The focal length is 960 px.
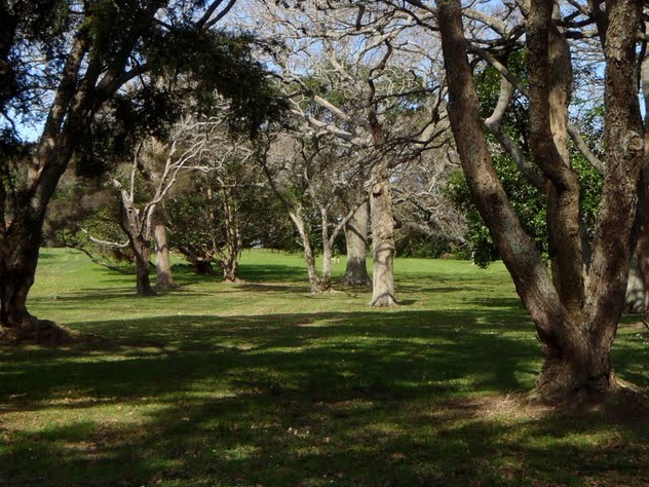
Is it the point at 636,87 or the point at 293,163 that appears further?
the point at 293,163

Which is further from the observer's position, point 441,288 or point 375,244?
point 441,288

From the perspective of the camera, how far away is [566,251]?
954 cm

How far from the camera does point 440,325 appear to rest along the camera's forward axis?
799 inches

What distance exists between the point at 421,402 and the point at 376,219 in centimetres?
1872

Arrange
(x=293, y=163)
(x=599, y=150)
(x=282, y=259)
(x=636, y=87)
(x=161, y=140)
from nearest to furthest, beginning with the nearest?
(x=636, y=87)
(x=161, y=140)
(x=599, y=150)
(x=293, y=163)
(x=282, y=259)

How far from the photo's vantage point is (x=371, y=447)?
832 centimetres

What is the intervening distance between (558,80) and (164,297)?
24.9m

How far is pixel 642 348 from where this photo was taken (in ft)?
47.0

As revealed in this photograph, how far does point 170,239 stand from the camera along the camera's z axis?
46124mm

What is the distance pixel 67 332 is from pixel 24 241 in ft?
6.07

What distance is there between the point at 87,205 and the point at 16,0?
31.0 m

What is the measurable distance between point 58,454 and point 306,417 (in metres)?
2.56

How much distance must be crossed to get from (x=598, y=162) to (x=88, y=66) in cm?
1001

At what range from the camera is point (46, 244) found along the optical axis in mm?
60634

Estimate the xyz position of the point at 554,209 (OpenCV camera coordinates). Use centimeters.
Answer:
(232, -35, 966)

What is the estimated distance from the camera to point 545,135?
8966 mm

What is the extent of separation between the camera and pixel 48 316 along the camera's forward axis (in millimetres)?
26588

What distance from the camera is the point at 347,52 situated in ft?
90.0

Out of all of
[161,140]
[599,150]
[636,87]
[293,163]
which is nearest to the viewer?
[636,87]

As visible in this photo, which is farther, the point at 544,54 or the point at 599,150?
the point at 599,150

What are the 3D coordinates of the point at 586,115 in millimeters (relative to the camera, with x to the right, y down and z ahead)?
(7672, -3739, 27873)

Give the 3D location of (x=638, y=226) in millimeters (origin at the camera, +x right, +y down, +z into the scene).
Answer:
(2929, -159, 8919)
